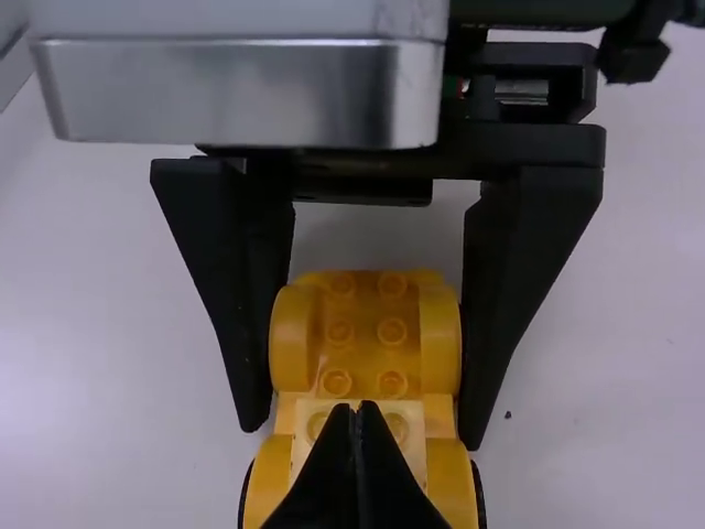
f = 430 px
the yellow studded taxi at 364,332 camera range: 0.12 m
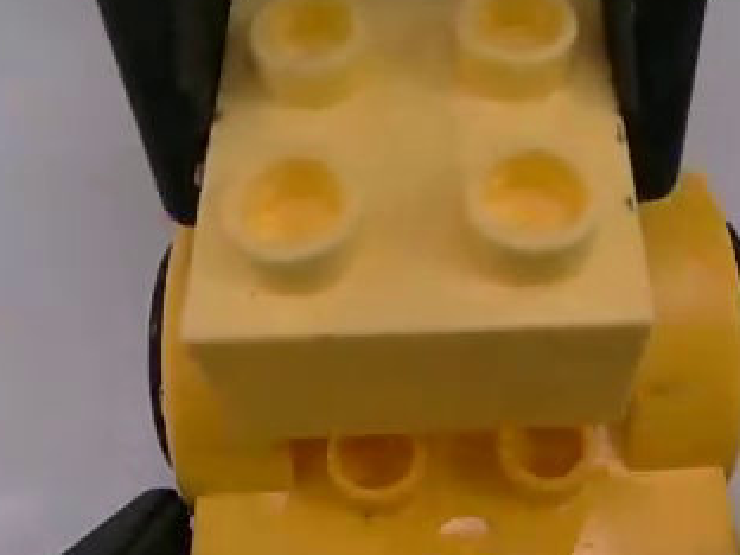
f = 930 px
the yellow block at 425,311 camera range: 0.06 m
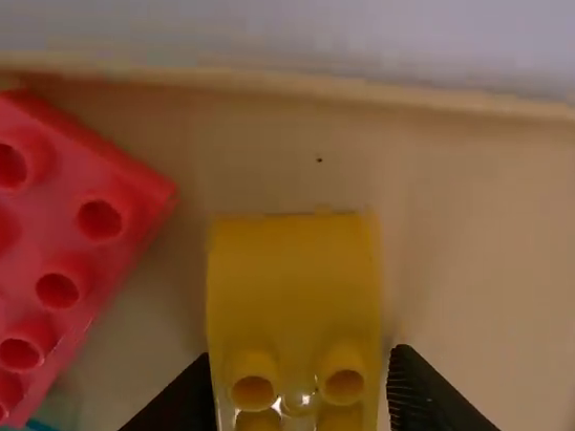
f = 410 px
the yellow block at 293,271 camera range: 0.07 m
